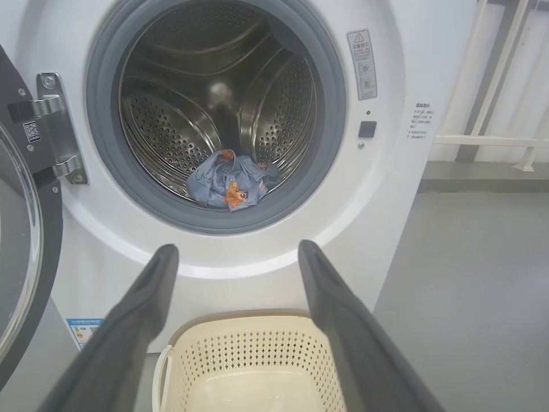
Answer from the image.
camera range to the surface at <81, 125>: 0.336 m.
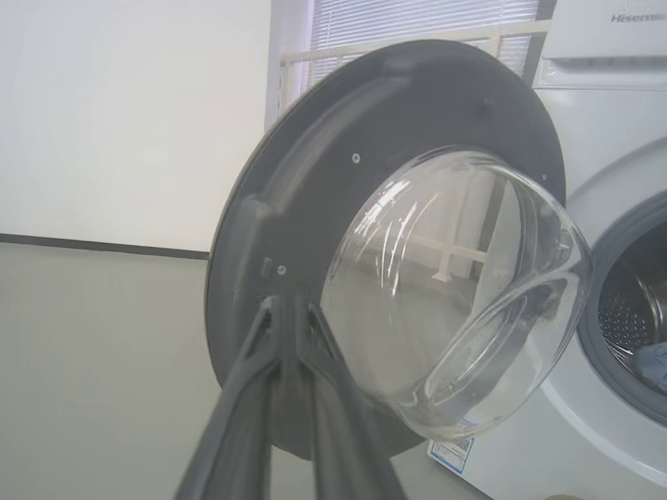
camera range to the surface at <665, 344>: 0.522 m.
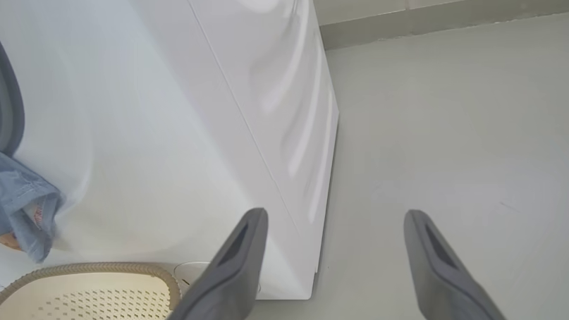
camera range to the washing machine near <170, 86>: 0.250 m.
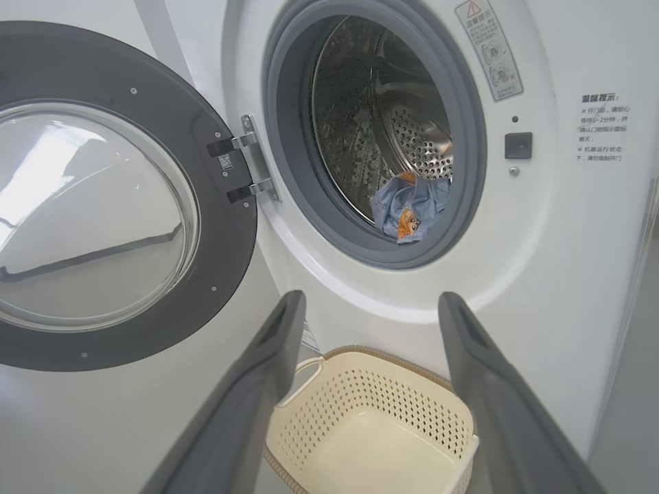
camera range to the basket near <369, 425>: 0.603 m.
